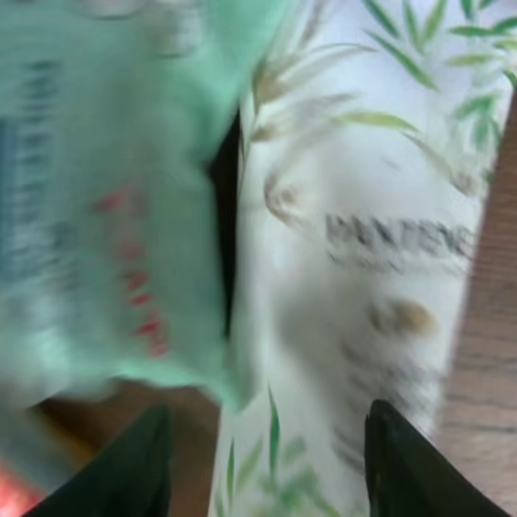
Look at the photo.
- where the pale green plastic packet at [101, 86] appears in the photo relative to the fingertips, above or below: Above.
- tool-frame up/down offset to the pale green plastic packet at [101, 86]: 6cm up.
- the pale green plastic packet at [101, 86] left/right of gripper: Left.
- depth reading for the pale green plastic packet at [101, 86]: 9cm.
